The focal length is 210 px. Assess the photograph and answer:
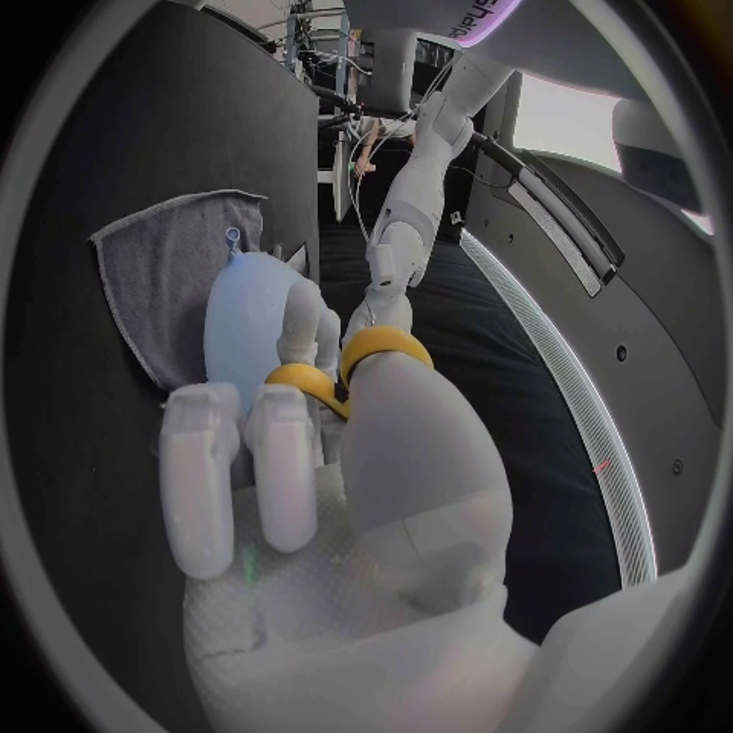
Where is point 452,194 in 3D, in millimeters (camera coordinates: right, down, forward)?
(1284, -1908, 2338)

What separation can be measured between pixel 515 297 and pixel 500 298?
218 mm

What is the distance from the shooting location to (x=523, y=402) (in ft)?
3.369

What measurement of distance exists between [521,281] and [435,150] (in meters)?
1.846

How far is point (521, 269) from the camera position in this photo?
150.9 cm

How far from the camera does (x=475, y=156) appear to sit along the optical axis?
6.370 feet

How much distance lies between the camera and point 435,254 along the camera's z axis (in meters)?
2.268

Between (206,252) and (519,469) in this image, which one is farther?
(519,469)

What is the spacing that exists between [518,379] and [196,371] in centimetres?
156.7

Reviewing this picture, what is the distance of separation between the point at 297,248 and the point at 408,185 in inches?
13.96

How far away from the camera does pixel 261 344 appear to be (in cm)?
17.2

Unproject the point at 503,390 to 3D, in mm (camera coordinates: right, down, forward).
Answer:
(859, 121, 1069)

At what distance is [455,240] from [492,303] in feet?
4.805

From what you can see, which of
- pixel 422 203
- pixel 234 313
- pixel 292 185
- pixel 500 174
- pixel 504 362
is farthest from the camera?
pixel 500 174

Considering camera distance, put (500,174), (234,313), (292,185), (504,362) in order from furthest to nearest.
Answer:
(500,174), (504,362), (292,185), (234,313)

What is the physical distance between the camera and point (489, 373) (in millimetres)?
1140

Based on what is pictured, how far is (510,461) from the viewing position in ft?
2.607

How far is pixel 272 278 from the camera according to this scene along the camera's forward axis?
18.1cm

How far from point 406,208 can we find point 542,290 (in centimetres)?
176.5

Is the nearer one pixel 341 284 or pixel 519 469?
pixel 519 469

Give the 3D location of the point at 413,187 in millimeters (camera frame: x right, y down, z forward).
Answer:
(85, -232, 282)

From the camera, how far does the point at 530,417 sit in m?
0.962

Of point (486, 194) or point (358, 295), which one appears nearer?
point (358, 295)
